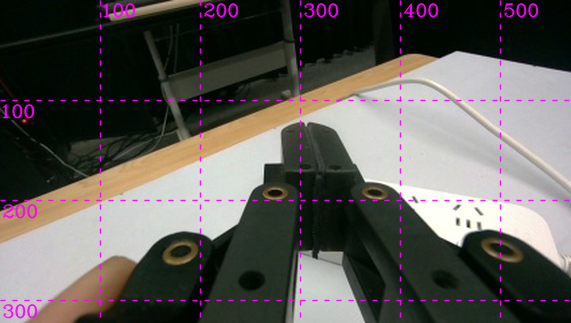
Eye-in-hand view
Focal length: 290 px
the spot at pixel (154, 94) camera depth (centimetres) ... 171.4
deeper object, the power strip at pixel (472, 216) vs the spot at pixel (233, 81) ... spot at pixel (233, 81)
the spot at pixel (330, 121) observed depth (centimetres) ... 39.0
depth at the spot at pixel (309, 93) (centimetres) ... 51.2
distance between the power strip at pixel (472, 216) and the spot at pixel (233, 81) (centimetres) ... 169.7
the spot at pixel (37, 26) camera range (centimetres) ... 141.4
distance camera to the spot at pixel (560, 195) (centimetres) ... 24.4
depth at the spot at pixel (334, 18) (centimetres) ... 248.2
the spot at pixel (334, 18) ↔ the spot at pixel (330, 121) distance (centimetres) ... 242.4
